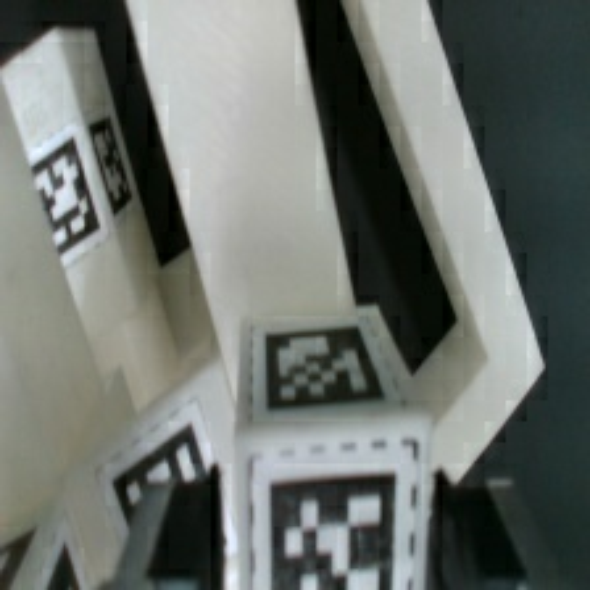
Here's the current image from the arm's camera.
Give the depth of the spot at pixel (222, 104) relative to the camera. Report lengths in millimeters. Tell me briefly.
The camera is 84mm from the spot at pixel (222, 104).
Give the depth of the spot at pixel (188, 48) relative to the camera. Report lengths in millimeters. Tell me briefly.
The camera is 82mm from the spot at pixel (188, 48).
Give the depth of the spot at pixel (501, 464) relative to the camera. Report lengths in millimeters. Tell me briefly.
The camera is 223mm from the spot at pixel (501, 464).
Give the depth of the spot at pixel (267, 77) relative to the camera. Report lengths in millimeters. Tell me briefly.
The camera is 84mm from the spot at pixel (267, 77).
